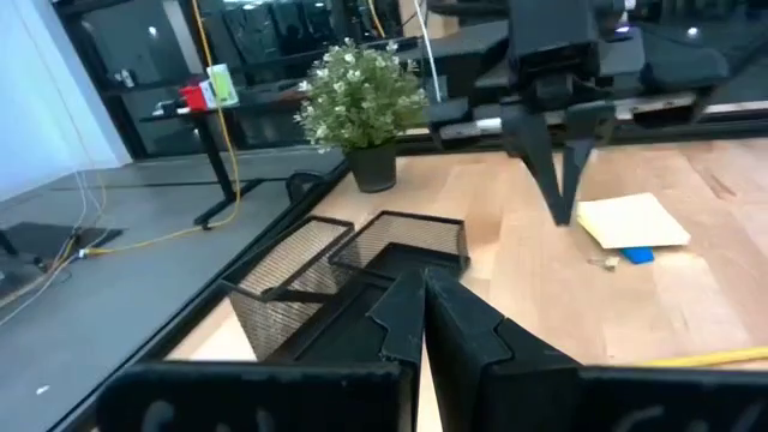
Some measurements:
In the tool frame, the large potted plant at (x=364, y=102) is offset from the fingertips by four centimetres to the left, three centimetres up and forty-three centimetres forward.
